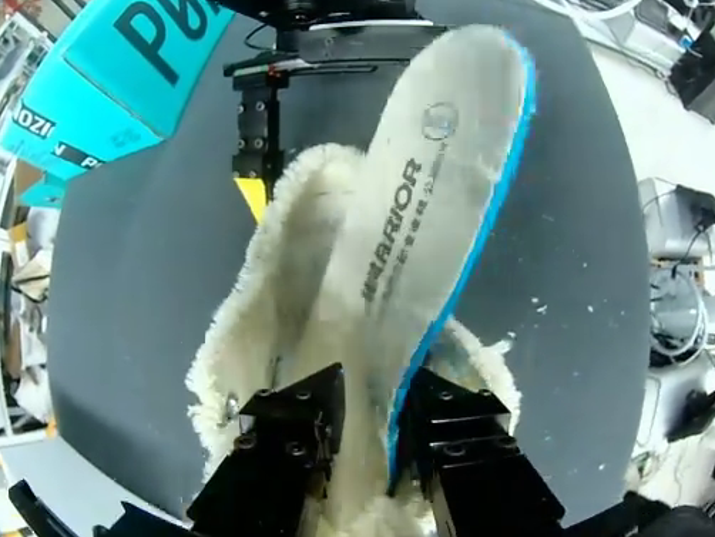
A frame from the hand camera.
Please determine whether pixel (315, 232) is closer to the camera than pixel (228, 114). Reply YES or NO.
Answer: YES
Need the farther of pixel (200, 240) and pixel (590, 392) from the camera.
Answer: pixel (200, 240)
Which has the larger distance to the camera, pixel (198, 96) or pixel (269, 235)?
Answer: pixel (198, 96)
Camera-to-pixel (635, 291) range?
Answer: approx. 14.4 cm
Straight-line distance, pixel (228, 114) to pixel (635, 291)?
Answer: approx. 35.4 cm
